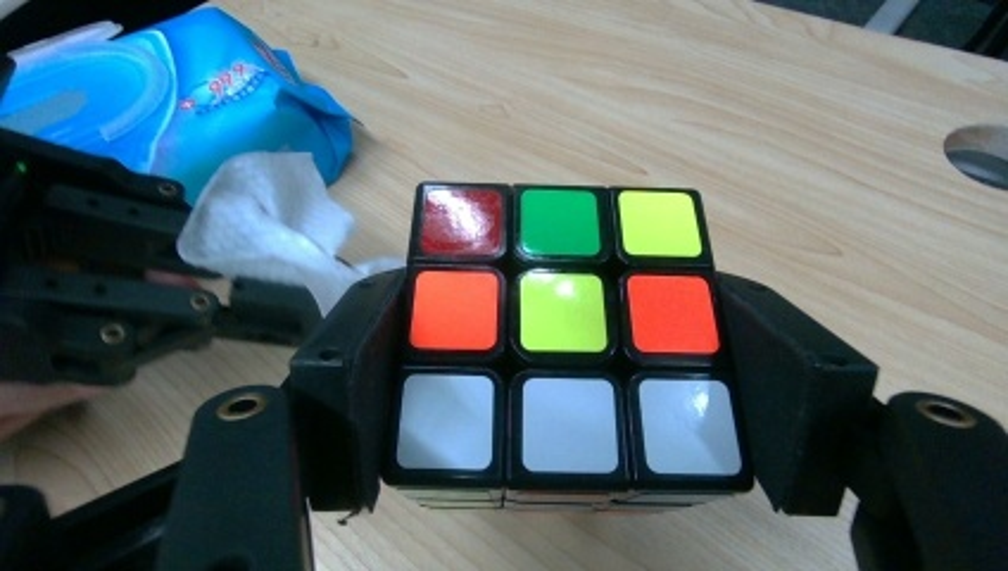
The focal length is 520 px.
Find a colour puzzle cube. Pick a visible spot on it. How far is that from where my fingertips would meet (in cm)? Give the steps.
Where the fingertips would meet: at (544, 315), depth ≈ 11.2 cm
Colour puzzle cube: at (564, 410), depth ≈ 7.3 cm
Forward = object depth - fingertip depth = 7.3 - 11.2 = -3.9 cm
Right of the fingertips ≈ 0.0 cm
Down from the fingertips ≈ 1.1 cm
Distance = √(forward² + right² + down²) = √((-3.9)² + 0.0² + 1.1²) = 4.1 cm
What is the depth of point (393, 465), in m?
0.072
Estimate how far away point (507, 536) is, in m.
0.177
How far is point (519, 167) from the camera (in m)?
0.284
